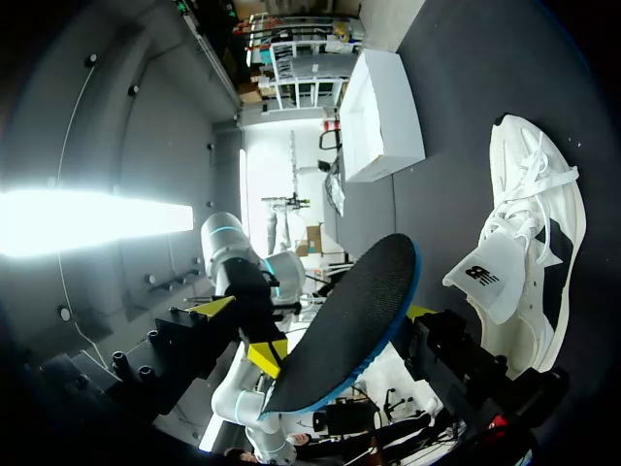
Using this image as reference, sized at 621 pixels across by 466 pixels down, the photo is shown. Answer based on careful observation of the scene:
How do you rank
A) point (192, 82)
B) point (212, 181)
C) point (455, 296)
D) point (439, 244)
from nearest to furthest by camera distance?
1. point (455, 296)
2. point (439, 244)
3. point (192, 82)
4. point (212, 181)

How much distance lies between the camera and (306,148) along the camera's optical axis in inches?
182.25

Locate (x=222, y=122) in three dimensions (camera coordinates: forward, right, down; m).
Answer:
(4.495, -2.342, -2.774)

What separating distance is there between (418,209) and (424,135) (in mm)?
166

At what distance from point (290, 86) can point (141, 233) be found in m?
4.150

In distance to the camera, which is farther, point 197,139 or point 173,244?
point 197,139

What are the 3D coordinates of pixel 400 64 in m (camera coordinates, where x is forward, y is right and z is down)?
(0.336, 0.208, -0.389)

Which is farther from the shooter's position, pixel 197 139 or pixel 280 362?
pixel 197 139

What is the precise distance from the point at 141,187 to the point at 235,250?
307.1 centimetres

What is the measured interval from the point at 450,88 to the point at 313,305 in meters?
2.110

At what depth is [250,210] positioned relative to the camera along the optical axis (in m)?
4.727

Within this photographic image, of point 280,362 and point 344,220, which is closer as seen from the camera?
point 280,362

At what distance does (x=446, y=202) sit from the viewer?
314 millimetres

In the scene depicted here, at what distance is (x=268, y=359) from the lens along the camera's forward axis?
0.539 ft

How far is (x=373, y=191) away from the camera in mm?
735

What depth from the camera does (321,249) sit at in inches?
175.66

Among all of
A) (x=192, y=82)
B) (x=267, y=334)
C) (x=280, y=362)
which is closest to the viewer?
(x=280, y=362)

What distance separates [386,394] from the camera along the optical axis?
6.638 feet

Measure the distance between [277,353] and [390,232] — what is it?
526 millimetres

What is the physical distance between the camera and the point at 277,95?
149.54 inches

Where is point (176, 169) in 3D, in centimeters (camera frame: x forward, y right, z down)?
(306.9, -250.6, -109.6)

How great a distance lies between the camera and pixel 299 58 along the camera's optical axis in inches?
95.10

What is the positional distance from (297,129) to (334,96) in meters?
1.302
